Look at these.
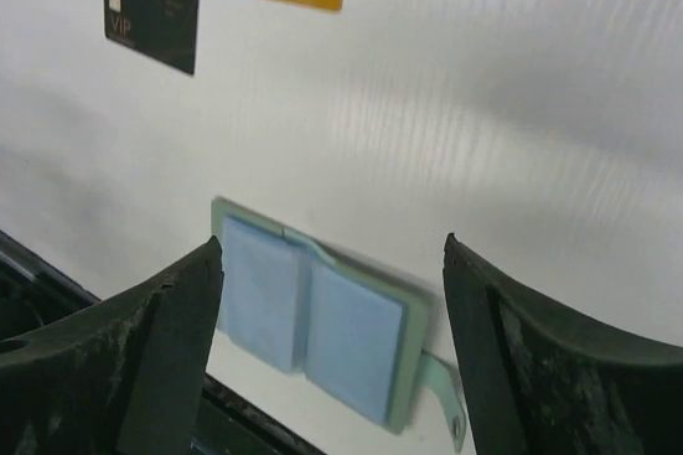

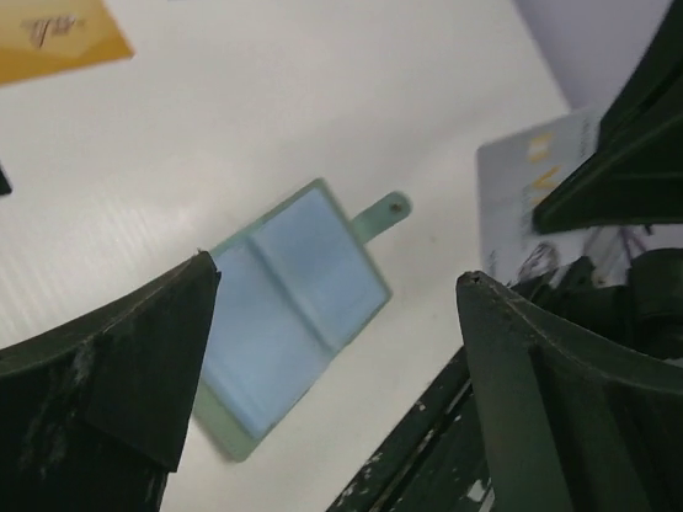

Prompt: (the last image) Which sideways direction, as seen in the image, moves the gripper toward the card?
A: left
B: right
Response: A

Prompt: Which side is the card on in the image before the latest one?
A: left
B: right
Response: A

